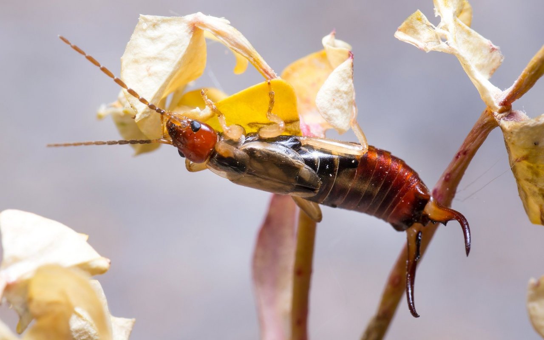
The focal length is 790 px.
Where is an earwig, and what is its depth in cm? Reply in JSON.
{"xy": [306, 173], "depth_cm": 3.6}
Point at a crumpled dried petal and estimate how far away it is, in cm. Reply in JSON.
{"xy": [174, 60], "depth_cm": 3.3}
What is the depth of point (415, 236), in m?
0.036
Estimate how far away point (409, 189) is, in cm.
3.5
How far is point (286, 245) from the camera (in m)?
0.042
